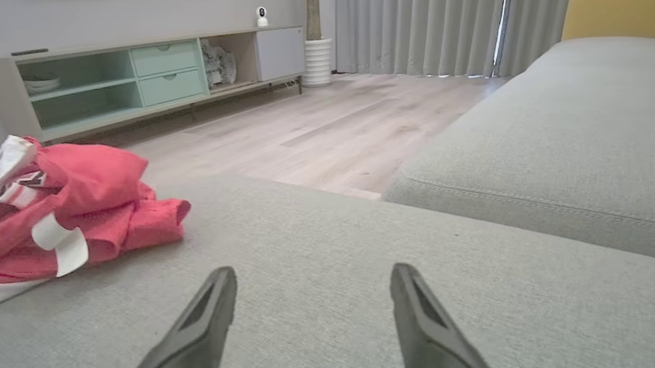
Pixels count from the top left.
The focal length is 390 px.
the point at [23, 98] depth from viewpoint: 1.7 m
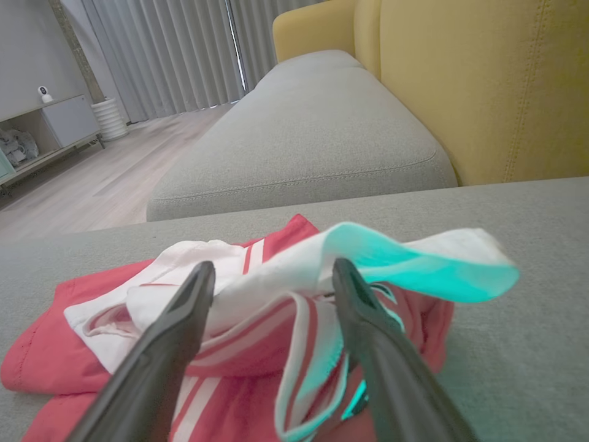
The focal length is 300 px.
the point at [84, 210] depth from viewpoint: 1.5 m
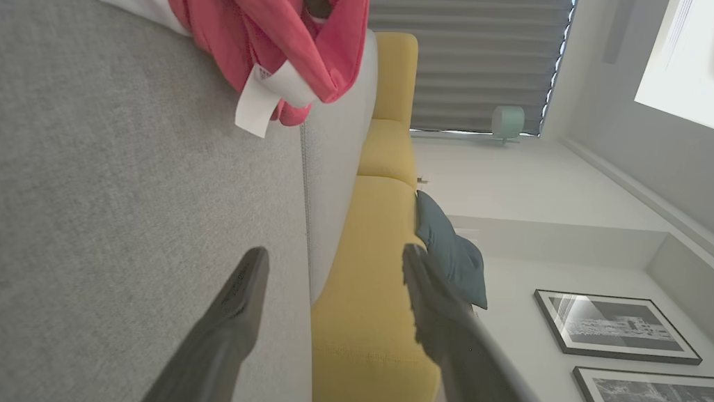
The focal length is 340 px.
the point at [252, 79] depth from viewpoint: 0.2 m
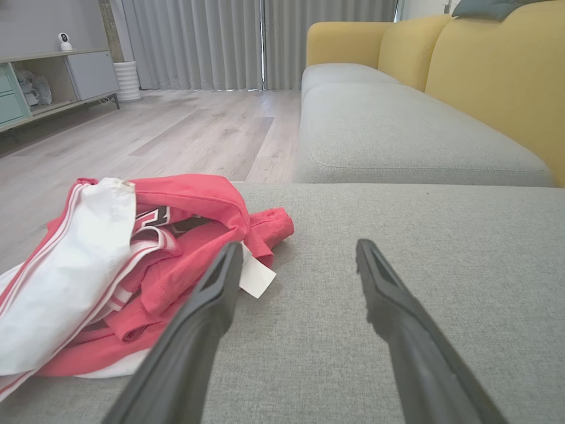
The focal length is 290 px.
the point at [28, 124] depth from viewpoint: 2.2 m
